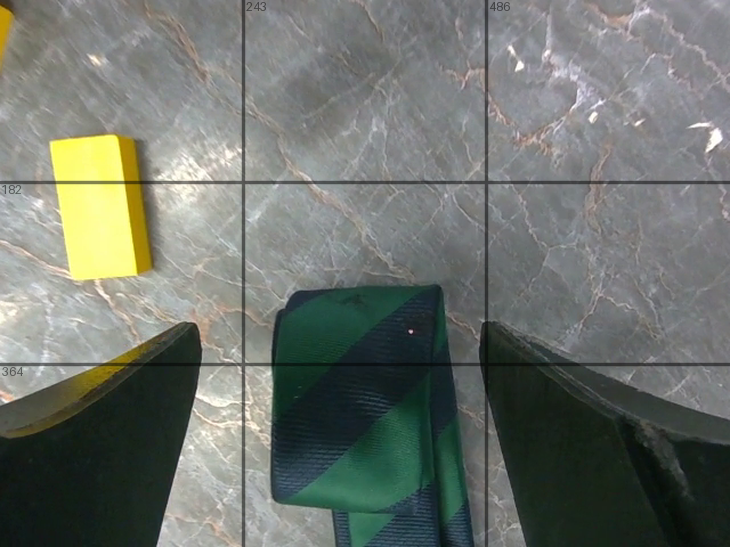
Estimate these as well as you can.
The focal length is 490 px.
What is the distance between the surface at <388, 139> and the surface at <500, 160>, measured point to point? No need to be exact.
about 4 centimeters
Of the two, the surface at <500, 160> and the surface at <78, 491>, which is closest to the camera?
the surface at <78, 491>
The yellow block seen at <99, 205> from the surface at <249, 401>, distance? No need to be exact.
about 9 centimeters
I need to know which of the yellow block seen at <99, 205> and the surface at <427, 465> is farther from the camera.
the yellow block seen at <99, 205>
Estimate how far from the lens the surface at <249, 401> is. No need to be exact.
about 19 centimeters
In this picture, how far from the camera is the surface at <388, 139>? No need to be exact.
about 18 centimeters
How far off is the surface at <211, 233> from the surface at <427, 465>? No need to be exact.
about 11 centimeters
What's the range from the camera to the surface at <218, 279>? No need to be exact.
about 19 centimeters
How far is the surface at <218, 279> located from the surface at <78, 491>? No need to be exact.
about 11 centimeters
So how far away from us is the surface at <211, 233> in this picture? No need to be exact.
about 18 centimeters
